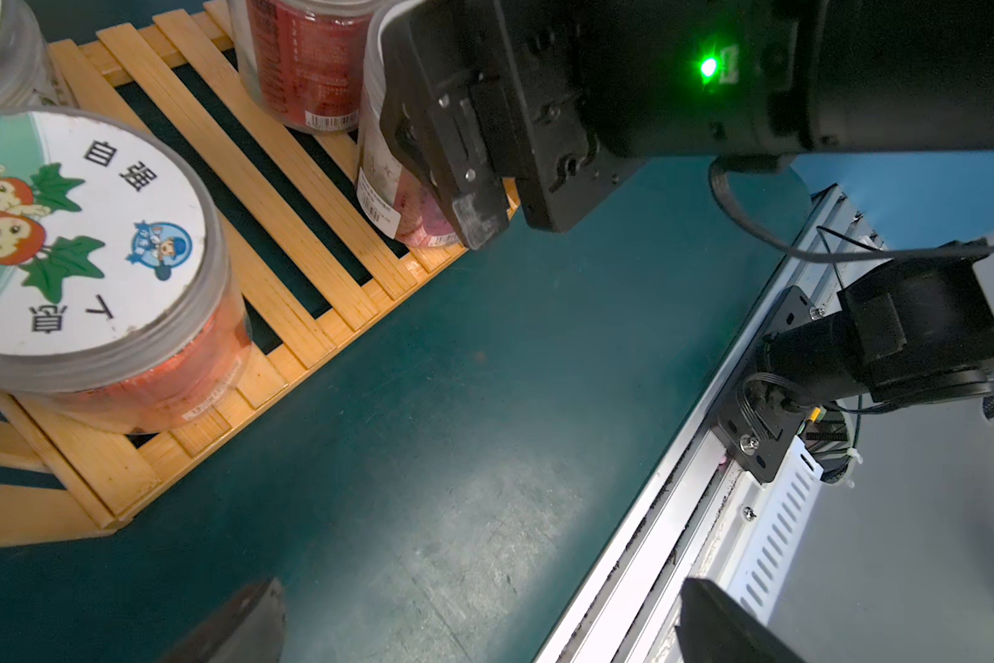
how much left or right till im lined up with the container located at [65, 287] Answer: left 0.113 m
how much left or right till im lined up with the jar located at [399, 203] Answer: left 0.044 m
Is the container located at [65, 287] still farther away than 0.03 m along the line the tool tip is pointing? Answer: yep
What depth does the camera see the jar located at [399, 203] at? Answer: roughly 0.228 m
